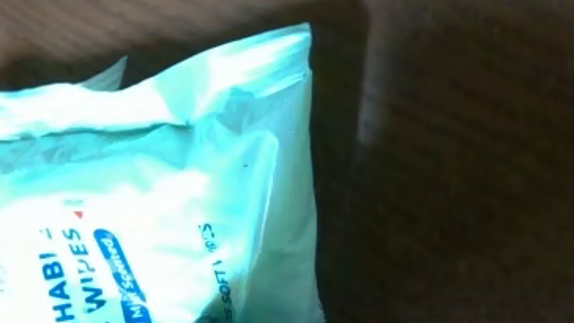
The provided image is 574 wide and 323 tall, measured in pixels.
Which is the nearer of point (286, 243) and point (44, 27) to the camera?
point (286, 243)

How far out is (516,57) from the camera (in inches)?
3.26

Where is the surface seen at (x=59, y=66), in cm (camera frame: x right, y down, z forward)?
(-5.0, -2.1, 11.1)

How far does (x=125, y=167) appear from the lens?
9.6 centimetres

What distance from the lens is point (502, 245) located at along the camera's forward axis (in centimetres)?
8.9

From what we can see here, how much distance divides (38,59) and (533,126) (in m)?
0.101

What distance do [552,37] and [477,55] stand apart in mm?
11

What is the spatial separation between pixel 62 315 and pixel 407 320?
0.067 metres

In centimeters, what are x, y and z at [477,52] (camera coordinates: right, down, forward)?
(3.1, -1.8, 8.4)

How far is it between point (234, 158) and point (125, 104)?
0.027 meters

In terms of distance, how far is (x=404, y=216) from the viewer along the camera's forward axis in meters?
0.094

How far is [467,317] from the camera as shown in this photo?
94mm

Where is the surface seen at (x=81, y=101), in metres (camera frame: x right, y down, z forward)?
(-0.041, -0.012, 0.101)

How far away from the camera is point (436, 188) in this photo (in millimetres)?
91

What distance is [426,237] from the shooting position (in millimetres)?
93

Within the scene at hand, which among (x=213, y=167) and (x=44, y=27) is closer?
(x=213, y=167)

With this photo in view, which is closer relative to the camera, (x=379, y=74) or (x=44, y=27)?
(x=379, y=74)

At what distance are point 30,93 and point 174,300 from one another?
0.052 meters

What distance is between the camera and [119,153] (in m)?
0.097

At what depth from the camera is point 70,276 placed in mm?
98
